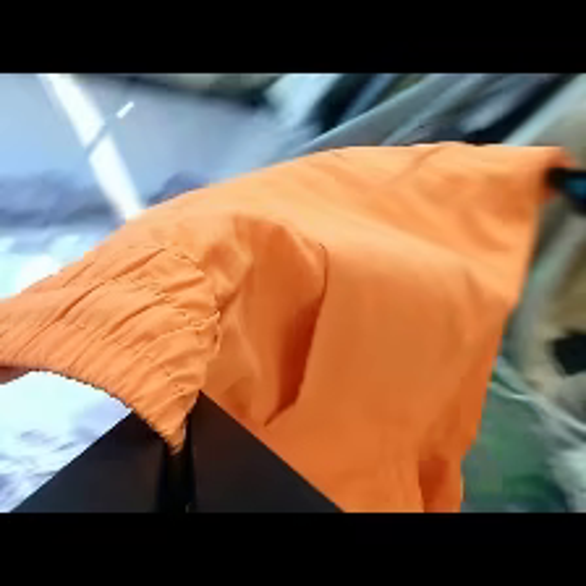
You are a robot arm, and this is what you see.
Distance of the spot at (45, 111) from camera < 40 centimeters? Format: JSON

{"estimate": false}

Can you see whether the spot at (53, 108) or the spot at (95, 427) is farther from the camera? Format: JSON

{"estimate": "spot at (53, 108)"}

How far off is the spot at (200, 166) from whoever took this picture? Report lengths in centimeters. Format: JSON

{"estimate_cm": 76.2}

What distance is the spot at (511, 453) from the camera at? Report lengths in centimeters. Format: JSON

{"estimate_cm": 72.3}

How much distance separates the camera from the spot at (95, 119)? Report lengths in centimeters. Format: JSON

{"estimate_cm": 70.2}

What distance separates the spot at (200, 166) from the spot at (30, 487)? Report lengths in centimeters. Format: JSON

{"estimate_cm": 43.8}

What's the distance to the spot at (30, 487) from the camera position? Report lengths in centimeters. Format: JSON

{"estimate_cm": 45.5}

